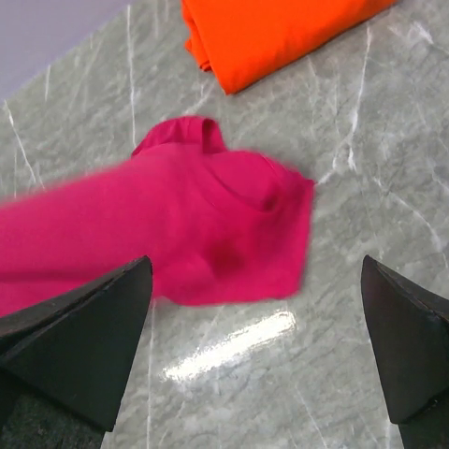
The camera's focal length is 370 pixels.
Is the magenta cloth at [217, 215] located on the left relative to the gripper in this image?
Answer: Yep.
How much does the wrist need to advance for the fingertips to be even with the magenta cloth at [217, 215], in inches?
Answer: That'd be 5.4 inches.
